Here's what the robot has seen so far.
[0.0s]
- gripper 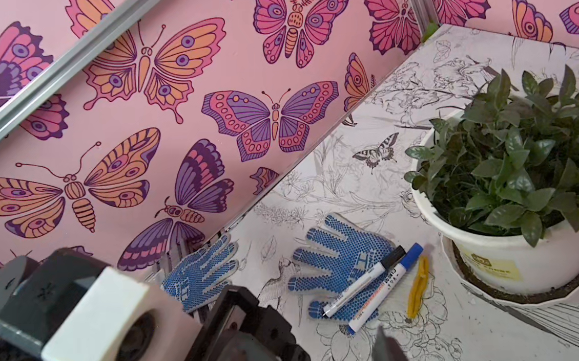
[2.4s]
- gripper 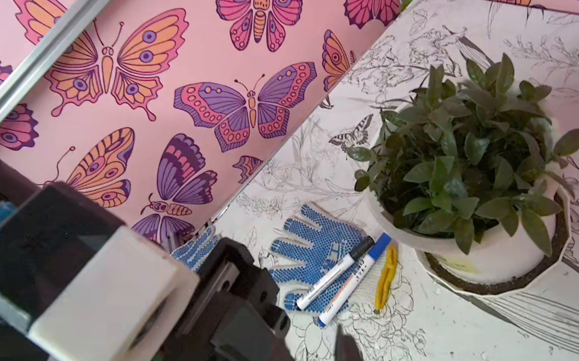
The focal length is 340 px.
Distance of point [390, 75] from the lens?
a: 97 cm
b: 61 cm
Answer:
b
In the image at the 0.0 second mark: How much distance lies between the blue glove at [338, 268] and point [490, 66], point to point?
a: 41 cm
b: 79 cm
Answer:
a
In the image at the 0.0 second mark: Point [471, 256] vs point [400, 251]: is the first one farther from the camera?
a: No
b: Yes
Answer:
a
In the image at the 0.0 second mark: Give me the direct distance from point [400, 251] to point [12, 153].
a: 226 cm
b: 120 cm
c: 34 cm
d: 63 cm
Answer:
d
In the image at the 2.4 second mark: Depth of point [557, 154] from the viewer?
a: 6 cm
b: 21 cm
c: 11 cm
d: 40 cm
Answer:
b
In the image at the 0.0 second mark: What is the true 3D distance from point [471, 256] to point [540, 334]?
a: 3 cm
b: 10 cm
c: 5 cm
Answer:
b
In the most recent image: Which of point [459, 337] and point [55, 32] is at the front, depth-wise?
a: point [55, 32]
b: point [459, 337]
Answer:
b
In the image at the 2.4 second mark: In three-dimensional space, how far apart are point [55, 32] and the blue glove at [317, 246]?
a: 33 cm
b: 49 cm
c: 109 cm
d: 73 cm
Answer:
b
